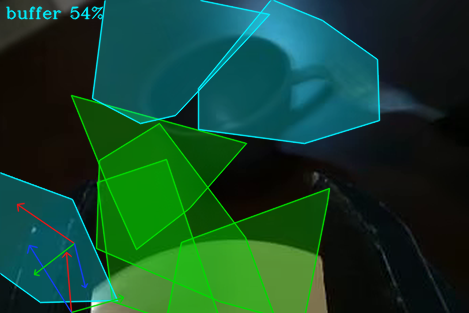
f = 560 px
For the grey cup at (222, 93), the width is 8.9 cm.
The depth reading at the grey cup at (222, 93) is 37.1 cm.
